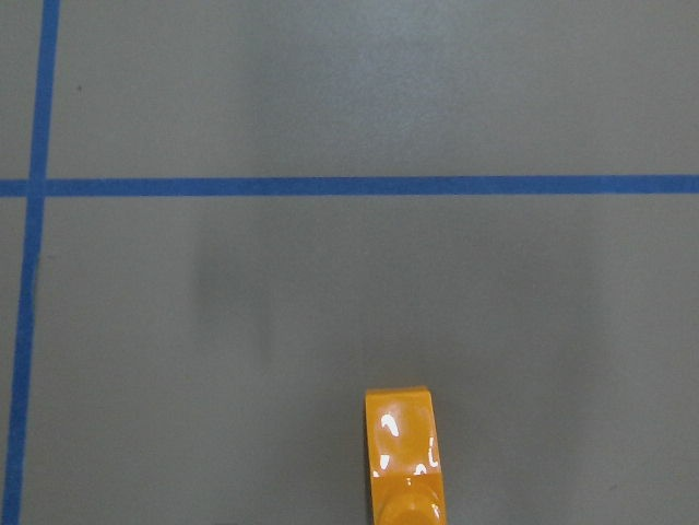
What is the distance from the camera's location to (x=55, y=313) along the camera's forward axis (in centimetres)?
26.8

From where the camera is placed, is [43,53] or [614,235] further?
[43,53]

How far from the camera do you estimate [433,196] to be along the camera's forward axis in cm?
26.7

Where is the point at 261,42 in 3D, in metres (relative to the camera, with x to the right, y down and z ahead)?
(-0.049, -0.121, 0.279)

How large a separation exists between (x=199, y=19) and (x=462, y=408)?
0.254 meters

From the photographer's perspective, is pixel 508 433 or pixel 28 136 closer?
pixel 508 433

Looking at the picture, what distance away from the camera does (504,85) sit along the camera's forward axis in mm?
272

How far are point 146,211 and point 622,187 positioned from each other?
0.252 m

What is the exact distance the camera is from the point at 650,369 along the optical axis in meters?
0.255

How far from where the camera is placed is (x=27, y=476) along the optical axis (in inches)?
10.24

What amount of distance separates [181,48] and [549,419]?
0.912 feet

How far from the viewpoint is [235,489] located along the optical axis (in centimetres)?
25.6

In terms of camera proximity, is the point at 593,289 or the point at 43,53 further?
the point at 43,53

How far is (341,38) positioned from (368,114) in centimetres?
4.5

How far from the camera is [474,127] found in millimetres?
270

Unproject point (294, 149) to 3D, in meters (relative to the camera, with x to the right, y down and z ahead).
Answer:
(-0.030, -0.060, 0.272)

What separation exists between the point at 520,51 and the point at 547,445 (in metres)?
0.207

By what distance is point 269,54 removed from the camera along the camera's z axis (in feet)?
0.912

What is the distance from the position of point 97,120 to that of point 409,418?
0.747 feet

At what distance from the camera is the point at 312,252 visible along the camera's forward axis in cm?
26.7

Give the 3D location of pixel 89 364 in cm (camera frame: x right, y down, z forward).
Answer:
(-13.7, 5.5, 26.5)
